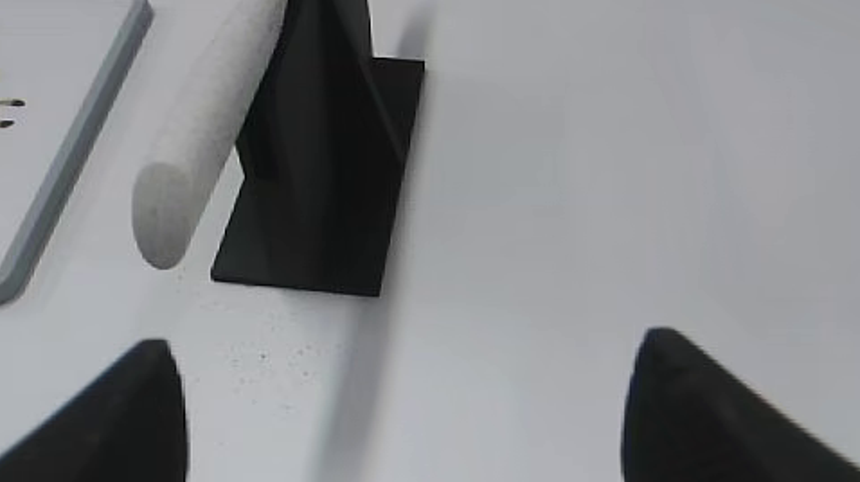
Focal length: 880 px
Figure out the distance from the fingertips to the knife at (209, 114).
about 164 mm
